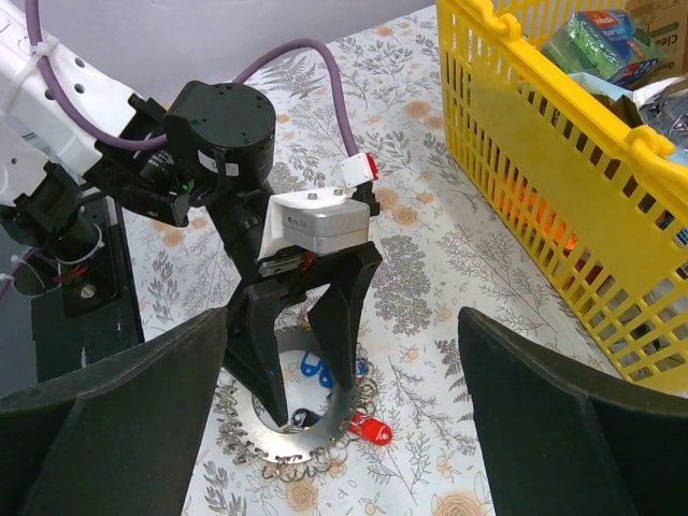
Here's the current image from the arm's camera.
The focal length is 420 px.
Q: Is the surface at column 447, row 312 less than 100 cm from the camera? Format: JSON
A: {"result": true}
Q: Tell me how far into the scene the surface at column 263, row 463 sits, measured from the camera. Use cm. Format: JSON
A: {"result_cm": 40.5}
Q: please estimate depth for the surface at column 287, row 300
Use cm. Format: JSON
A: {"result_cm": 31.9}
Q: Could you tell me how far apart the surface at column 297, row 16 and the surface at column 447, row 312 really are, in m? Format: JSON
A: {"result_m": 0.619}
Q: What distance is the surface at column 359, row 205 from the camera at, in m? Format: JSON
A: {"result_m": 0.248}
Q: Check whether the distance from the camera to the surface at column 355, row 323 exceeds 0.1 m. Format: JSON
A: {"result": true}
